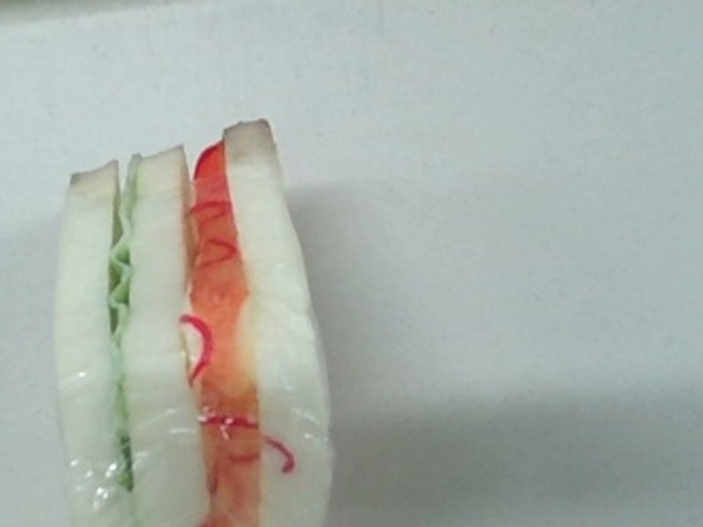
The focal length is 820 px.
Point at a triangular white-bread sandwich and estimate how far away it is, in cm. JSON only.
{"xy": [193, 375], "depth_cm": 13.7}
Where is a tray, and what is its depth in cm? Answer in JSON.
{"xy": [606, 147], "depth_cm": 23.6}
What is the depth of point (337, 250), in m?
0.237
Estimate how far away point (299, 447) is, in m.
0.130
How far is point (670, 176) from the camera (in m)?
0.236
